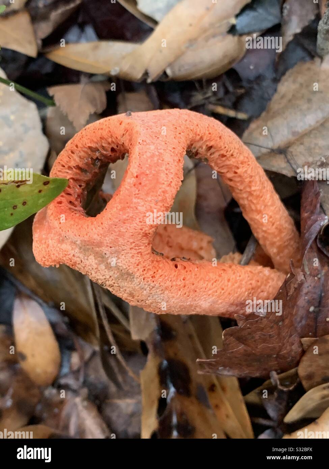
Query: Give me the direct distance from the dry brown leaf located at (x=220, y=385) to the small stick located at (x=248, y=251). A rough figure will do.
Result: Roughly 45 millimeters in a straight line.
